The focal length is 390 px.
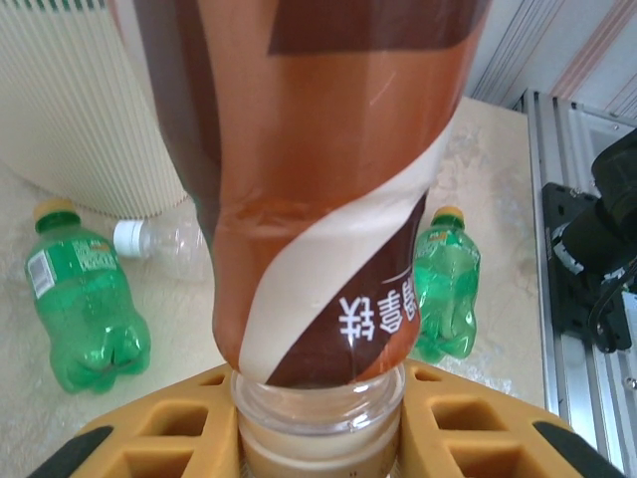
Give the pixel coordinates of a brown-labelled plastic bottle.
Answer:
(318,189)

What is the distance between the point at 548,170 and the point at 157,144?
1.532 feet

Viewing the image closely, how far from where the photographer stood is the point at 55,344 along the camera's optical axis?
0.823ft

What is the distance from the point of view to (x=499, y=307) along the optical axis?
0.369 metres

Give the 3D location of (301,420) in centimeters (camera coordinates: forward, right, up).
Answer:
(6.6, -0.2, -3.1)

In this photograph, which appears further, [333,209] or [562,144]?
[562,144]

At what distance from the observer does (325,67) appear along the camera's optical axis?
1.78 inches

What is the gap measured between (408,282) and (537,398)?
33.6 centimetres

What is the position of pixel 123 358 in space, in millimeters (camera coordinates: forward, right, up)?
(256, -127, -81)

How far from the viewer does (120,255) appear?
31.5cm

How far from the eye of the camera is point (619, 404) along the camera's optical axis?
0.330 m

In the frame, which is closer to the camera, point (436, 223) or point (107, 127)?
point (107, 127)

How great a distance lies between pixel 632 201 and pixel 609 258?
3.05 inches

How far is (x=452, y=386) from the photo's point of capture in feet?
0.246

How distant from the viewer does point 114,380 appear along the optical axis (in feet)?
0.892

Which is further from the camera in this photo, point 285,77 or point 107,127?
point 107,127

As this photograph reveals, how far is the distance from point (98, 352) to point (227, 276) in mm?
230

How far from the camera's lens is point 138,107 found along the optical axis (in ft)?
0.886

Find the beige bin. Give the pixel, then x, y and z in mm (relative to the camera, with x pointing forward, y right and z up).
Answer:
[90,110], at (258, -151, 85)

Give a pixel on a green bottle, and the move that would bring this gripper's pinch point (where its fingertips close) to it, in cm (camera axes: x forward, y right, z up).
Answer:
(444, 291), offset (21.3, 10.2, -0.9)
